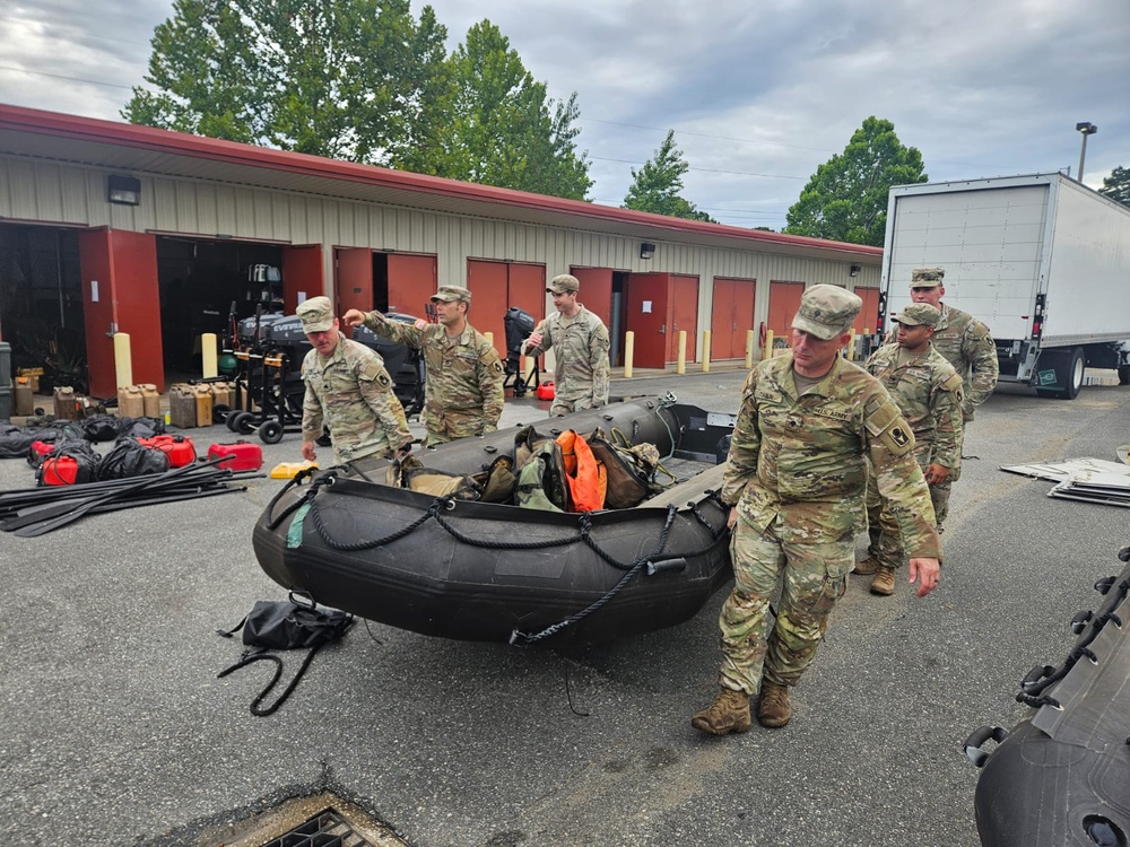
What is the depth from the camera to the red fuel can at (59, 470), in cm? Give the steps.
Edge pixels: (40, 470), (78, 470)
Physical span across the line of sight ≈ 30.9 cm
Span in pixels = 78 − 40 = 38 px
Focal length ≈ 750 px
Depth = focal length × physical span ÷ span in pixels = 750 × 30.9 ÷ 38 = 609.9 cm
